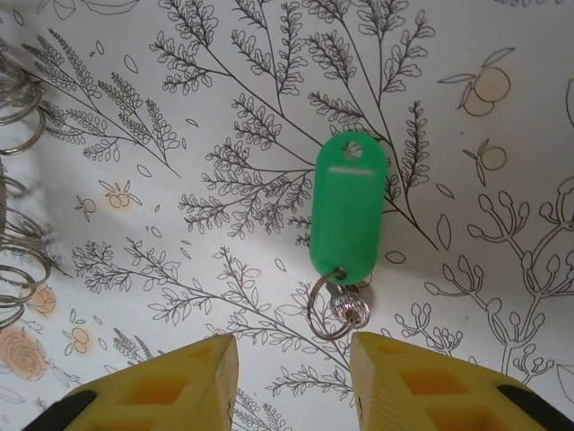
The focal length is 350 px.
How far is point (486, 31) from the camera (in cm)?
9.4
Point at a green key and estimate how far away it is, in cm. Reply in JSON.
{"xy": [348, 208], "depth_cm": 10.8}
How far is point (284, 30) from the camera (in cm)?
10.6
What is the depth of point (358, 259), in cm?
11.1
